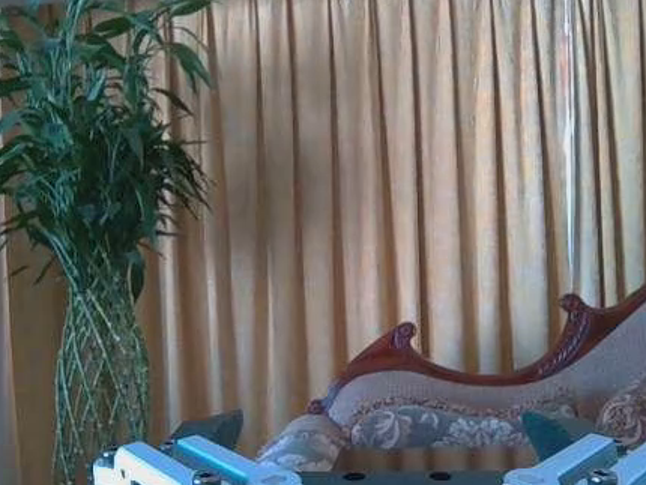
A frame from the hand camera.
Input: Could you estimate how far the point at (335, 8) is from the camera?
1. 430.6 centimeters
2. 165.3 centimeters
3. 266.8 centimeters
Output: 3
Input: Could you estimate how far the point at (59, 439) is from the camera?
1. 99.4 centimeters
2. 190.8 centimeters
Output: 2
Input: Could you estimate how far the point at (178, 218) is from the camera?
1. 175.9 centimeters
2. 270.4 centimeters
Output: 2
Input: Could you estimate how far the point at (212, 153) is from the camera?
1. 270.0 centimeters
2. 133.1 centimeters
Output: 1
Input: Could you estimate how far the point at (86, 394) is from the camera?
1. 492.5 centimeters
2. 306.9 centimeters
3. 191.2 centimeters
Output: 3
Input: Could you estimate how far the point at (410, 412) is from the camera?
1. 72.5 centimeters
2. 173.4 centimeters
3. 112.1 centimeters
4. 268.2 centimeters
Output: 2
